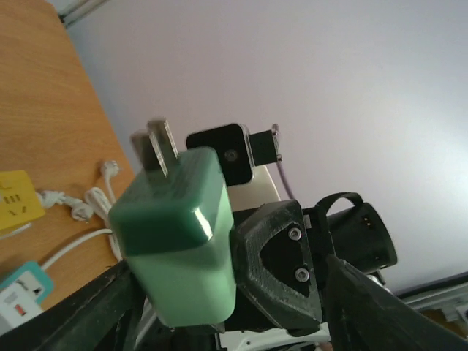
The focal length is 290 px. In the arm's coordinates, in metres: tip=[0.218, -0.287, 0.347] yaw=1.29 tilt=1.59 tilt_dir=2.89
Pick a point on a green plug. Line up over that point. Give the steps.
Green plug: at (171, 219)
Where the gripper would land: (233, 274)
Gap right in the picture ≈ -0.033 m
Gap up in the picture ≈ -0.014 m (measured parallel to the ground, though from here the point appears above the landing spot)
Picture right, in the arm's axes = (cos(yaw), sin(yaw)) = (cos(1.29), sin(1.29)) = (0.277, 0.961)
Picture up, in the arm's axes = (-sin(yaw), cos(yaw)) = (-0.961, 0.277)
Move = gap right × picture right + gap up × picture up = -0.033 × (0.277, 0.961) + (-0.014) × (-0.961, 0.277) = (0.004, -0.036) m
New position = tip + move = (0.218, -0.287) + (0.004, -0.036) = (0.222, -0.323) m
Distance to move = √(0.004² + (-0.036)²) = 0.036 m
Already lined up (within 0.02 m)? 0.036 ≥ 0.02, so no
